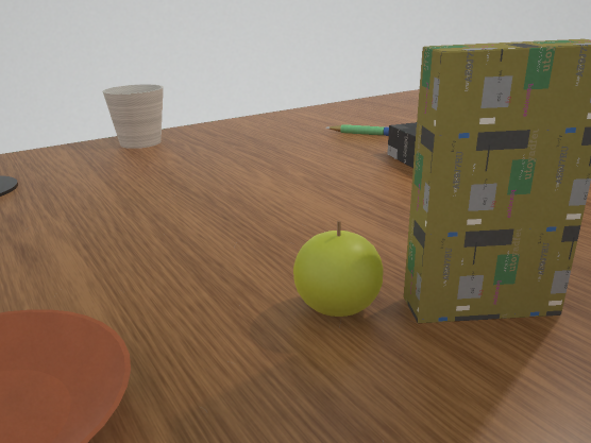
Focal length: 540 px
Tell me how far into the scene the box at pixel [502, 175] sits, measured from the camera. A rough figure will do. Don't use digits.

Thirty-three centimetres

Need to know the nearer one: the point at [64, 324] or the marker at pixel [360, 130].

The point at [64, 324]

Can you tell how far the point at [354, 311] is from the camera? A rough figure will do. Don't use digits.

Thirty-six centimetres

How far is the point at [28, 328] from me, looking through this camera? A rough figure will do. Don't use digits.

Thirty-three centimetres

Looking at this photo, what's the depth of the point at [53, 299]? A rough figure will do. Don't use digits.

Forty centimetres

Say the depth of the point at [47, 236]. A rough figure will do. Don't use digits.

Fifty-one centimetres

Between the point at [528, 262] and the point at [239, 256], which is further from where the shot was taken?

The point at [239, 256]

